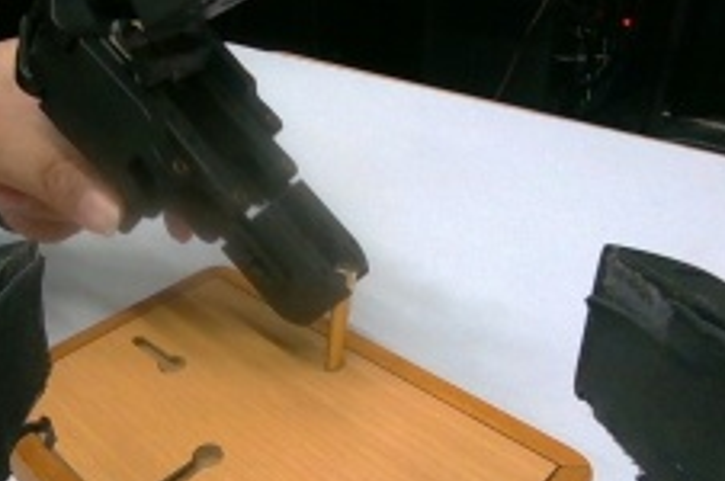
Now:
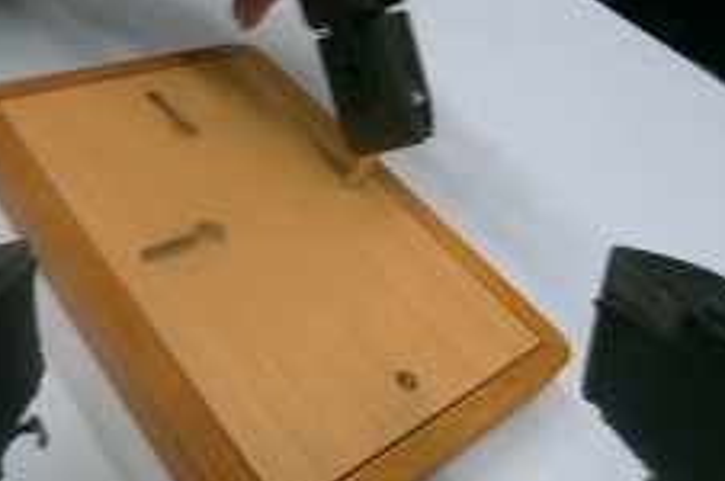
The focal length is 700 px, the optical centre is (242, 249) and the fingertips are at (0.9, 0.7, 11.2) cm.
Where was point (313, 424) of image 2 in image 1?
out of view
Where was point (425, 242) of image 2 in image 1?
[416, 400]
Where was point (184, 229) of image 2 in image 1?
[183, 459]
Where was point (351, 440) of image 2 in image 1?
out of view
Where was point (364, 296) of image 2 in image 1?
[365, 473]
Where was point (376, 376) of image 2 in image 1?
out of view
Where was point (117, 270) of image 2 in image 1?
out of view
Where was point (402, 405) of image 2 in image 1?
out of view
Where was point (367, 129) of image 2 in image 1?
[298, 309]
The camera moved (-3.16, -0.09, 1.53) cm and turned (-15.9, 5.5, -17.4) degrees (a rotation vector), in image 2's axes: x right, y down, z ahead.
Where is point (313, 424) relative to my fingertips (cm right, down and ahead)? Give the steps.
Match in image 1: out of view, so can't triangulate
Depth by eye ≈ 16.9 cm
Right of the camera = (x − centre x) × depth ÷ focal length = (313 − 242) × 16.9 ÷ 700 = 1.7 cm
Down from the camera = (y − centre y) × depth ÷ focal length = (424 − 249) × 16.9 ÷ 700 = 4.2 cm
Offset = (right, down, depth) − fingertips = (1.7, 4.2, 16.9) − (0.9, 0.7, 11.2) = (0.8, 3.5, 5.7) cm
Between the fingers? no
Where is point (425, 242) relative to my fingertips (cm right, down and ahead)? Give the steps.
Match in image 1: (416, 400)
Lens distortion: small
Corrected for the turn = (416, 400) rotated by (15.9, -5.5, 17.4) degrees = (321, 238)
Parallax in x = 321 − 425 = -104 px
Pixels from centre = 321 − 242 = 79 px
Depth = (focal length × move right − pixels from centre × move ahead) ÷ parallax = (700 × (-3.16) − 79 × 1.53) ÷ (-104) = (-2212 − 120.87) ÷ (-104) = -2332.87 ÷ (-104) = 22.4 cm
Right of the camera = (x − centre x) × depth ÷ focal length = (425 − 242) × 22.4 ÷ 700 = 5.9 cm
Down from the camera = (y − centre y) × depth ÷ focal length = (242 − 249) × 22.4 ÷ 700 = -0.2 cm
Offset = (right, down, depth) − fingertips = (5.9, -0.2, 22.4) − (0.9, 0.7, 11.2) = (5.0, -0.9, 11.2) cm
Between the fingers? no
